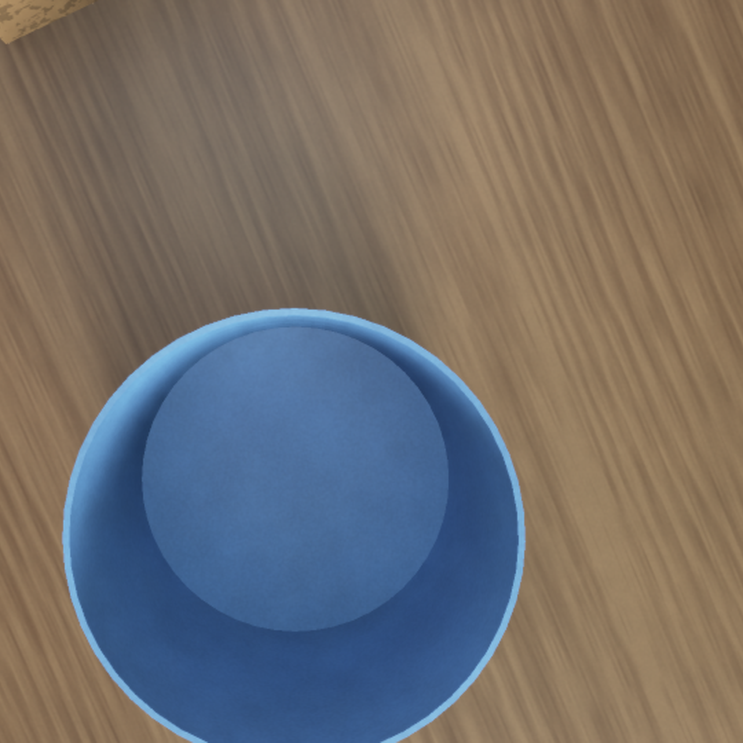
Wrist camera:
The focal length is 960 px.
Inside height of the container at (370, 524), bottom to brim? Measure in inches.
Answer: about 2.6 inches
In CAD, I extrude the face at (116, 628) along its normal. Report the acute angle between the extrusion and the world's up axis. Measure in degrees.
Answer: about 89°
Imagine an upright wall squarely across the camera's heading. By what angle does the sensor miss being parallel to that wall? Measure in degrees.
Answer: about 85°
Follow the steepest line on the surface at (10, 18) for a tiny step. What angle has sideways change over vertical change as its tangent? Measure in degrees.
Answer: about 0°
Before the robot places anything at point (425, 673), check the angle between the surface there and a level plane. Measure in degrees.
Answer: about 89°
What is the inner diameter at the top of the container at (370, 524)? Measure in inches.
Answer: about 3.3 inches
